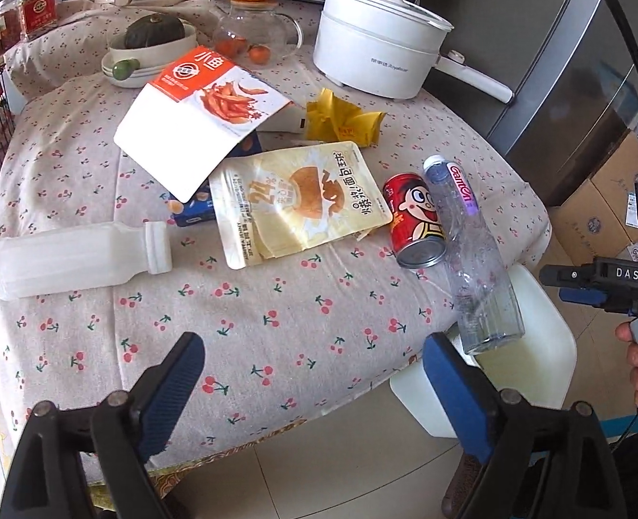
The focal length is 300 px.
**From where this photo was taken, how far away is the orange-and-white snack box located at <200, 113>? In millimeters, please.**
Roughly 213 mm.

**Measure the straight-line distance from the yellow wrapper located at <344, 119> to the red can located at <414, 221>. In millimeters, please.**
It comes to 170 mm.

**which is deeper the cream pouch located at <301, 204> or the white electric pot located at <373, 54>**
The white electric pot, by depth.

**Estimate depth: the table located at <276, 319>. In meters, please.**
Roughly 0.216 m from the viewpoint.

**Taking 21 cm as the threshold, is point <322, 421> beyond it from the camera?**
yes

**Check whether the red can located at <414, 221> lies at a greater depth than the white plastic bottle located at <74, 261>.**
yes

